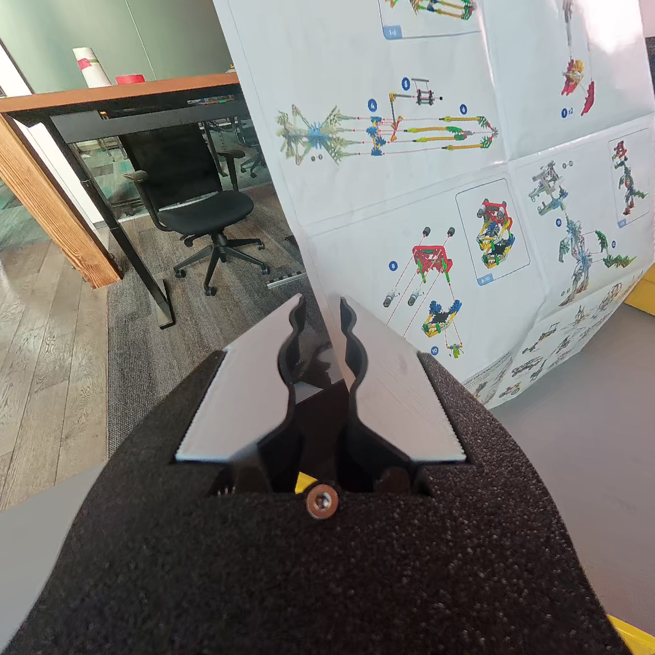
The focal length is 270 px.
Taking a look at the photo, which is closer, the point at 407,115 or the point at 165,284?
the point at 407,115

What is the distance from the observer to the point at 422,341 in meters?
0.20

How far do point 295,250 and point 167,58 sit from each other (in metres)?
2.14

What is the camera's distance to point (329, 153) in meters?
0.16

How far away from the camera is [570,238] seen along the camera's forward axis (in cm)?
22.5

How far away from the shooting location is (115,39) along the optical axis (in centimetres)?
222.6

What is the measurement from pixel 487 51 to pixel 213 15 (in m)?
3.58

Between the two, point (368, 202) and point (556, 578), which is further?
point (368, 202)

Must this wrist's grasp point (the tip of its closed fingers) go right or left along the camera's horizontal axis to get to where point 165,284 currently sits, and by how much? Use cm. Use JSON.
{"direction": "left", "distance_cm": 113.1}

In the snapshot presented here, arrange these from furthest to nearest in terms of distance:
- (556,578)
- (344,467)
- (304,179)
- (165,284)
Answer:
(165,284)
(344,467)
(304,179)
(556,578)

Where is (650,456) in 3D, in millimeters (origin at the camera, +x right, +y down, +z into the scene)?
(344, 138, 293)

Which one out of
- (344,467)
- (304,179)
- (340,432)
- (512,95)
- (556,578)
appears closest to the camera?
(556,578)

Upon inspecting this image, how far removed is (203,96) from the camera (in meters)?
1.12

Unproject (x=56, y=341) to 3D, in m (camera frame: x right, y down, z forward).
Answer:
(-1.553, 0.079, 1.572)

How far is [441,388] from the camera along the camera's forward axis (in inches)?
3.23

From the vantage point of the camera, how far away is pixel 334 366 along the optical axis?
421mm

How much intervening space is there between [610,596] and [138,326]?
1.94m

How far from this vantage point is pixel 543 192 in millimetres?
216

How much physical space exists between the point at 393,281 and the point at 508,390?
23.1 centimetres

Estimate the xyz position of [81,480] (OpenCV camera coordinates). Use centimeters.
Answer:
(-29.2, 18.2, 32.7)

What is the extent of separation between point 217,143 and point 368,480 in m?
4.46

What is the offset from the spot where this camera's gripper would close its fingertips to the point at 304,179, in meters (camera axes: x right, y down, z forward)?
(-0.013, -0.071, 0.007)

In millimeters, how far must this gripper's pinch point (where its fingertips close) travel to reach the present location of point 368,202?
73

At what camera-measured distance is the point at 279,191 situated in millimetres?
157

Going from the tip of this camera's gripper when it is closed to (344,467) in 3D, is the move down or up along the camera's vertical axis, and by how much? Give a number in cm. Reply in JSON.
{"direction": "down", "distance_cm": 17.2}

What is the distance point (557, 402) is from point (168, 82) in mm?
1425

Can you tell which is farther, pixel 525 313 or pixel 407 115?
pixel 525 313
